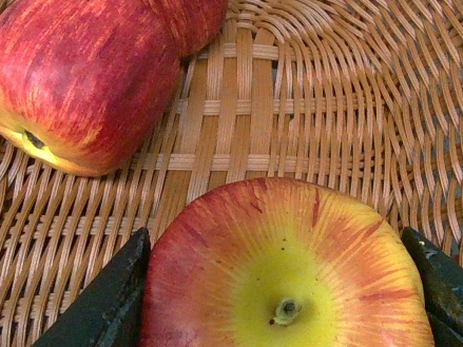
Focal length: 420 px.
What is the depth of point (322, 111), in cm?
20.3
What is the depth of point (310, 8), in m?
0.232
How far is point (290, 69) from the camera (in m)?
0.213
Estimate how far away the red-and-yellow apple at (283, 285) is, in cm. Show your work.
True span ≈ 5.2 cm
Endpoints: (146, 285), (422, 285)
Span in the image = 422 - 146 = 276 px
Depth = focal length · true span / span in the image = 420 · 5.2 / 276 = 7.9 cm
